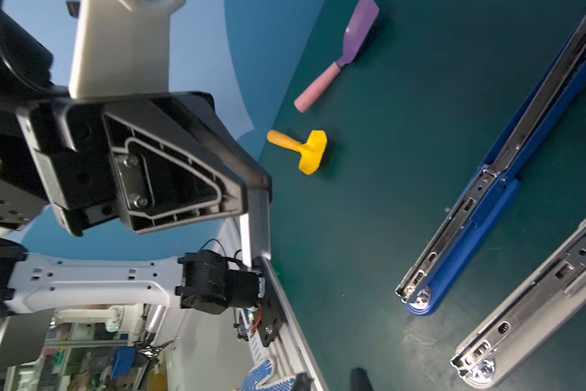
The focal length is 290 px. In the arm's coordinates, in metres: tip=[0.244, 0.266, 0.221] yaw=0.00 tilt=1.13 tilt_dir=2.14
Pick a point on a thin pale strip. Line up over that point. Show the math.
Thin pale strip: at (258, 224)
Where the gripper would land: (529, 362)
Gap right in the picture ≈ -0.035 m
Gap up in the picture ≈ 0.061 m
Picture right, in the arm's axes = (cos(yaw), sin(yaw)) = (cos(0.00), sin(0.00)) = (1.000, 0.000)
Picture up, in the arm's axes = (-sin(yaw), cos(yaw)) = (0.000, 1.000)
Move = gap right × picture right + gap up × picture up = -0.035 × (1.000, 0.000) + 0.061 × (0.000, 1.000) = (-0.035, 0.061) m
Target = tip + move = (0.244, 0.266) + (-0.035, 0.061) = (0.209, 0.327) m
Distance to move = √((-0.035)² + 0.061²) = 0.070 m
Lined up before moving (within 0.02 m)? 0.070 ≥ 0.02, so no
